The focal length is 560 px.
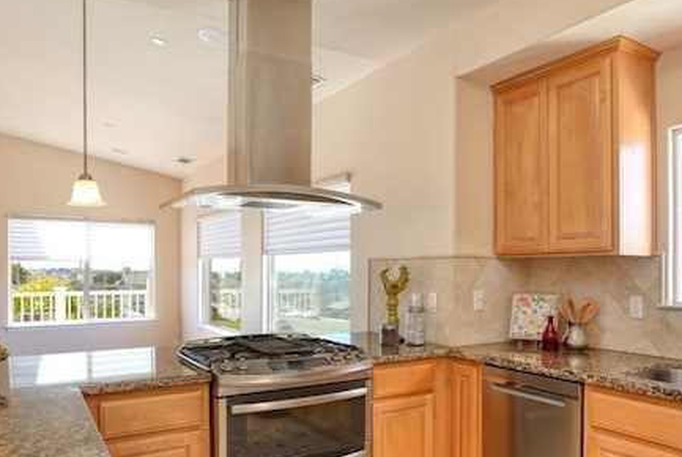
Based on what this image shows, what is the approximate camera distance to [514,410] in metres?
2.53

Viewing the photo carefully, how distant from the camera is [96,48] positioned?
13.1ft

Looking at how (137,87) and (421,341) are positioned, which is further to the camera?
(137,87)

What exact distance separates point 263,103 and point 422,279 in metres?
1.36

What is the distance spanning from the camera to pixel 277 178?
9.12 feet

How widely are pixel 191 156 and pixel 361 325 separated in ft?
12.1

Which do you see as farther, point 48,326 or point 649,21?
point 48,326

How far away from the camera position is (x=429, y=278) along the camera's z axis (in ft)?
10.7

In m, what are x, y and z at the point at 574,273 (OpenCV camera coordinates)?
(1.30, 0.25, 3.00)

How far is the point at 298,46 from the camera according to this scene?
2.85 m

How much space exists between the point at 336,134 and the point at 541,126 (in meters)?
1.79

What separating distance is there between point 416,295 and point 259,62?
156cm

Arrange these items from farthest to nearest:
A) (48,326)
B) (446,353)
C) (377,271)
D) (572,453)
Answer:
(48,326) → (377,271) → (446,353) → (572,453)

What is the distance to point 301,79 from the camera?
113 inches

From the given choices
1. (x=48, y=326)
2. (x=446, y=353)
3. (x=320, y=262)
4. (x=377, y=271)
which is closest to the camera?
(x=446, y=353)

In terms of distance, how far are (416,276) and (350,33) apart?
58.0 inches

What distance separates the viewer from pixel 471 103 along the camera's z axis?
3.17 metres

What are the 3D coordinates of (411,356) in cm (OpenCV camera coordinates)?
(37, 66, 283)

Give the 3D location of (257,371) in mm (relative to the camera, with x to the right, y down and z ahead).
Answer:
(-347, 604, 2400)

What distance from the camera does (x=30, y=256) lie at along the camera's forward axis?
23.8 ft

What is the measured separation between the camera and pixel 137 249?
310 inches

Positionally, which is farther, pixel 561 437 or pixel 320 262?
pixel 320 262

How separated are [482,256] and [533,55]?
1112 mm
